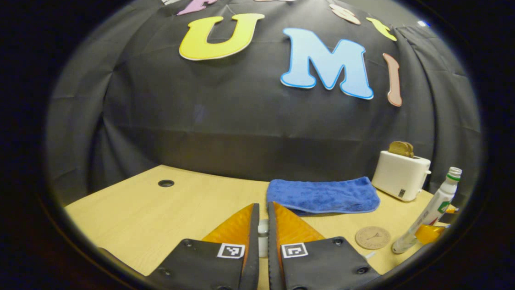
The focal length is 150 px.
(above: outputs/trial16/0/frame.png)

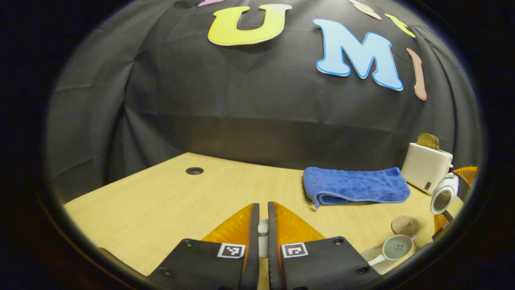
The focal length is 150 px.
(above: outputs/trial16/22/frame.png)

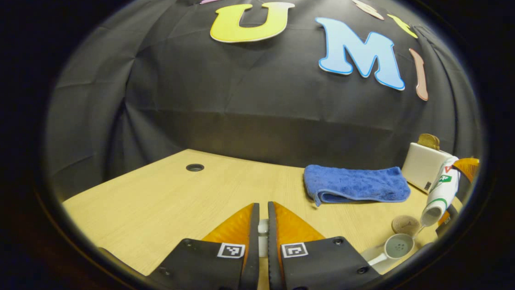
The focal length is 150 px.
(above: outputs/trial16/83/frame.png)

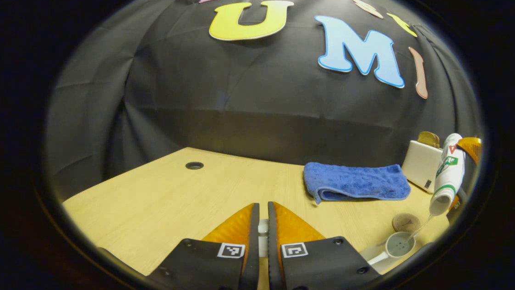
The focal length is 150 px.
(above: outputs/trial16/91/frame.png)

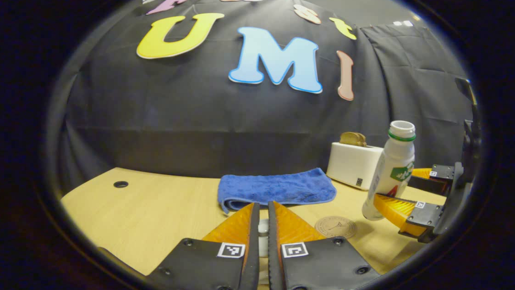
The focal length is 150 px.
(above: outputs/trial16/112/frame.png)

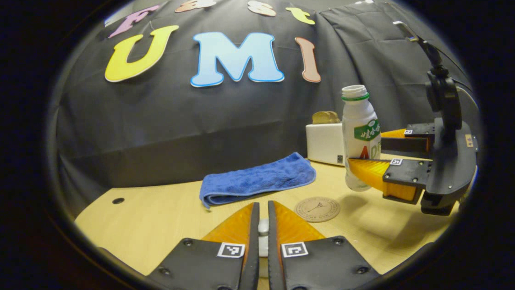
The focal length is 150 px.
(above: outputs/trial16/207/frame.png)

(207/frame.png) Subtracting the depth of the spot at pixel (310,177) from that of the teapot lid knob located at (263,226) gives -0.312m.
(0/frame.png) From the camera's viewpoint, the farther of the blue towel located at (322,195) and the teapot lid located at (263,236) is the blue towel.
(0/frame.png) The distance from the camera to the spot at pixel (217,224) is 0.274m.
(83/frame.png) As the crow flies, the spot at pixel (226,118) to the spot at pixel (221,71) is 0.214m.
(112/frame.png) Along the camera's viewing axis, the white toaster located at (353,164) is 0.456m out.
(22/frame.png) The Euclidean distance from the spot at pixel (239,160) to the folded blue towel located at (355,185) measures 0.430m.
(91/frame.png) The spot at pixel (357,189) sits 0.294m from the camera.
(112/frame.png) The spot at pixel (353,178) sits 0.449m from the camera.
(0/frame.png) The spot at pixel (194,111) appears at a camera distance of 0.519m.
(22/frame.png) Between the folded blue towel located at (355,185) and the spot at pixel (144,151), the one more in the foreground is the folded blue towel located at (355,185).
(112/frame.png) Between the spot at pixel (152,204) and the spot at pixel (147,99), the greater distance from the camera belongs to the spot at pixel (147,99).
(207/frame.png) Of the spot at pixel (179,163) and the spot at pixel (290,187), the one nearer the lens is the spot at pixel (290,187).
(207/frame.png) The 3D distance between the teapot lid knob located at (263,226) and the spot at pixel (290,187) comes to 0.321m.
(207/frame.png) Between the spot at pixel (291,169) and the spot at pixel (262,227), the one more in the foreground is the spot at pixel (262,227).
